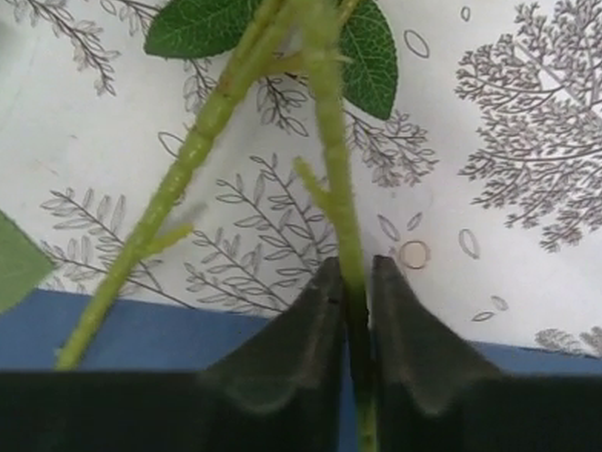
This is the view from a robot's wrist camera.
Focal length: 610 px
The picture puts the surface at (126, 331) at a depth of 16 centimetres.
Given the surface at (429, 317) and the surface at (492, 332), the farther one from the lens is the surface at (492, 332).
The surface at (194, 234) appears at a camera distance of 15 centimetres.
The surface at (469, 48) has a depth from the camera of 14 centimetres.
